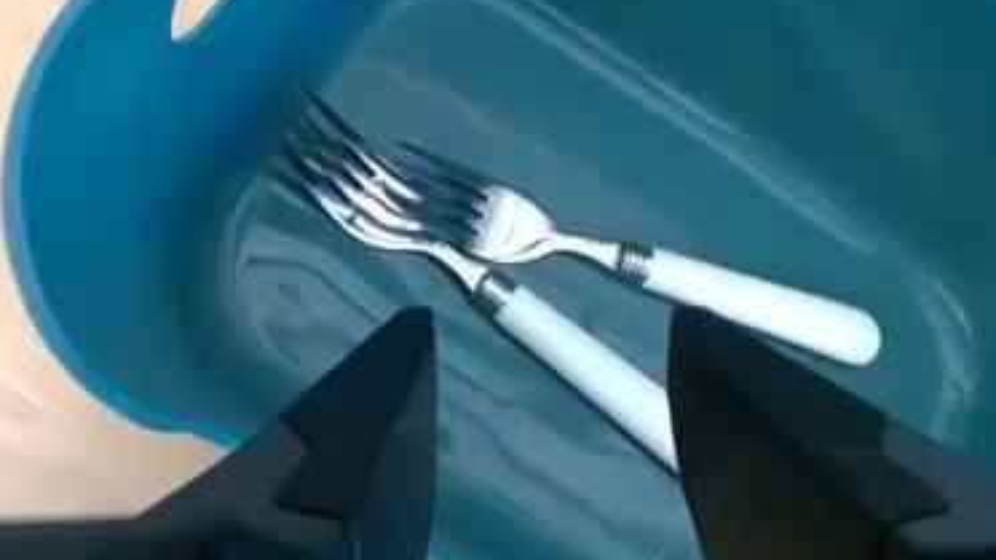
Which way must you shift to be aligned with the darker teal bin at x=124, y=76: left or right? It's left for the darker teal bin at x=124, y=76.
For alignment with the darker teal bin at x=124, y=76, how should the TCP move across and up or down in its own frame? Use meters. Go 0.073 m left and 0.022 m up.
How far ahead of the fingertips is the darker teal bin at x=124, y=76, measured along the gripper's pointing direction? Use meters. About 0.062 m, forward only.
